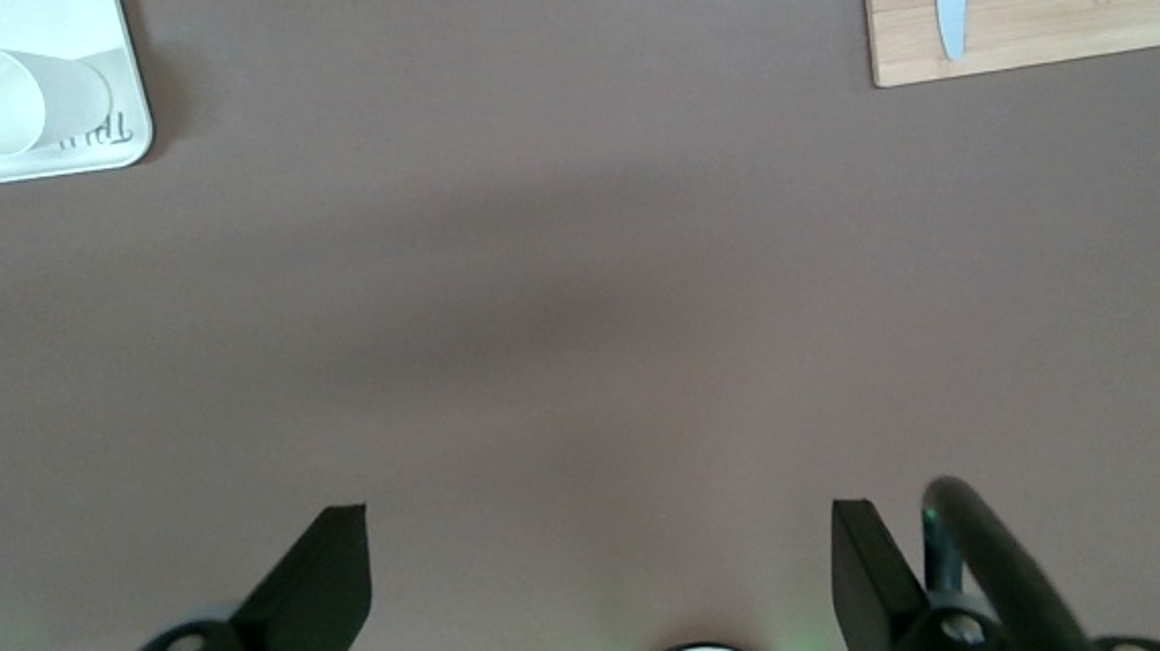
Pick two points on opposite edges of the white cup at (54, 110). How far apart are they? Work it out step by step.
Actual size ~ 6.3 cm
Endpoints: (54, 57), (54, 140)
Apparent size = 140 - 57 = 83 px
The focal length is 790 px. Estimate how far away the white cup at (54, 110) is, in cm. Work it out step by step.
Depth = focal length * actual size / apparent size = 790 * 6.3 / 83 = 60.0 cm
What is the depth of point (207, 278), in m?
0.653
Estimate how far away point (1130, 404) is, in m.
0.650
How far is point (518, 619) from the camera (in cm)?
71.6
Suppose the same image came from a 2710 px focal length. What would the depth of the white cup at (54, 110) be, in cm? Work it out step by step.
Depth = focal length * actual size / apparent size = 2710 * 6.3 / 83 = 205.7 cm
